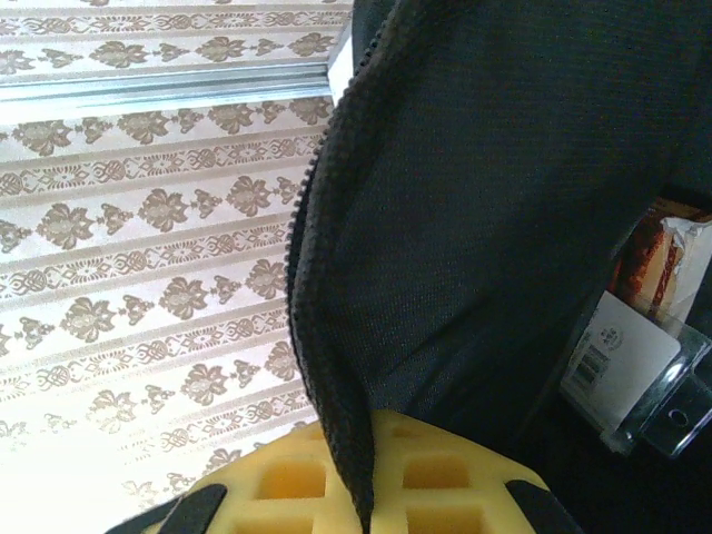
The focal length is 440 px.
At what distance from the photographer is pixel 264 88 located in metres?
0.721

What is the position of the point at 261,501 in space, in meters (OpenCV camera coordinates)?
(-0.013, 0.032, 0.059)

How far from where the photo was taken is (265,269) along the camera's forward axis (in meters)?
0.729

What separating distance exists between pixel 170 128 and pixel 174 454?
0.513 m

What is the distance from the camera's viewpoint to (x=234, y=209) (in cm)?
71.5

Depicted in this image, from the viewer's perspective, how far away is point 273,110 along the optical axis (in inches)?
29.22

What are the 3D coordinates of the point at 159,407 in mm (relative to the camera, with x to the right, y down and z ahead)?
(-309, 218, 667)

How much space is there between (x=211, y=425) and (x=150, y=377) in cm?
12.2

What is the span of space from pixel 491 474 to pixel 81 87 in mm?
753

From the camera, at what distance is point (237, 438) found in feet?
2.311

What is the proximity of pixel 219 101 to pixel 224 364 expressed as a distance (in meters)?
0.428

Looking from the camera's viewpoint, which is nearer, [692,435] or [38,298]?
[692,435]

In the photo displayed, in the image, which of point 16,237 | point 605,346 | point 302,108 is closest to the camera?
point 605,346

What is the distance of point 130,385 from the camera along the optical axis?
65.5 cm

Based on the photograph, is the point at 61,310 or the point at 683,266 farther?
the point at 61,310

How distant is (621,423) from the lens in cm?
24.9

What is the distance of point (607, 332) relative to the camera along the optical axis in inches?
9.74
